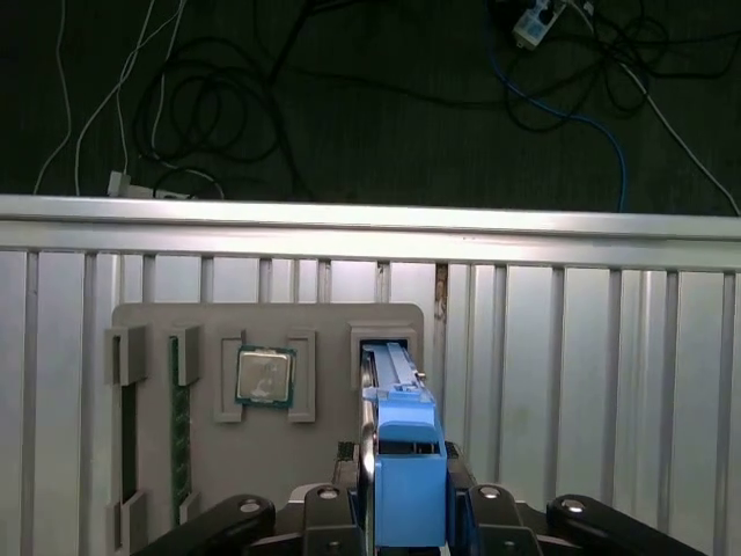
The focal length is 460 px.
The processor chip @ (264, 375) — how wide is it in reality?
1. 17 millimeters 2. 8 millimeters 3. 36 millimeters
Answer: 3.
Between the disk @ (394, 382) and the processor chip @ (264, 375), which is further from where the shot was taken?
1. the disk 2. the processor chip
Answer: 2.
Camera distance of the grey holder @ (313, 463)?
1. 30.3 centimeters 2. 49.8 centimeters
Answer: 1.
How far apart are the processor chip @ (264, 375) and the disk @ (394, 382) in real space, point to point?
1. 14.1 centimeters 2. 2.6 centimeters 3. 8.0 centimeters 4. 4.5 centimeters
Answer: 1.
